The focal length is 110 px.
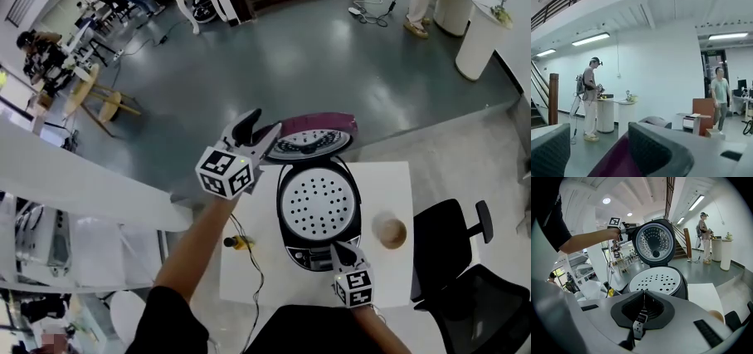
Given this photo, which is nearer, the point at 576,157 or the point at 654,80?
the point at 576,157

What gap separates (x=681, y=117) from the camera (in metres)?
2.592

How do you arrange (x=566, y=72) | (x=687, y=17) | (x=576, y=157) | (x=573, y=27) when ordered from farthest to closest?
(x=566, y=72), (x=687, y=17), (x=573, y=27), (x=576, y=157)

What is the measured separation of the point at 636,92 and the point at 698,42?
1.810 meters

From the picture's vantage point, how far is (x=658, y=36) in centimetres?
260.7

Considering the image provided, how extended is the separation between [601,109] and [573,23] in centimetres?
196.1

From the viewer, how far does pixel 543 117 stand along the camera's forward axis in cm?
181.6

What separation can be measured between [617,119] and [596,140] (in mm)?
1018

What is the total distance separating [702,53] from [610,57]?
363.5 centimetres

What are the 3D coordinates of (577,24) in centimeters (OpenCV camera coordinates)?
(-126.9, -134.4, 182.5)

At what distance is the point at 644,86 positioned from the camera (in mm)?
2728

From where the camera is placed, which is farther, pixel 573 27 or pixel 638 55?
pixel 638 55

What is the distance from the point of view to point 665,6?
2.006 metres

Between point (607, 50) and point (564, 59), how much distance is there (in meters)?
1.780

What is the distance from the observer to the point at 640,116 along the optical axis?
276.8 cm

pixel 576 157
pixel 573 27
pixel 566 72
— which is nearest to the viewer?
pixel 576 157

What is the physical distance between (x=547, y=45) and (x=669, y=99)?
4.280 meters

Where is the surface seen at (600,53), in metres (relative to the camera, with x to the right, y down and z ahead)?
(-1.131, -1.006, 2.923)

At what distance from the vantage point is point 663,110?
104.96 inches

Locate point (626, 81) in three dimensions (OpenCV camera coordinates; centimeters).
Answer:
(-36.9, -17.2, 280.7)

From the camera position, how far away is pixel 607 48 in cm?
287.9

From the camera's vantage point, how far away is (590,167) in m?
1.215

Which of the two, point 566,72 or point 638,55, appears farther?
point 566,72
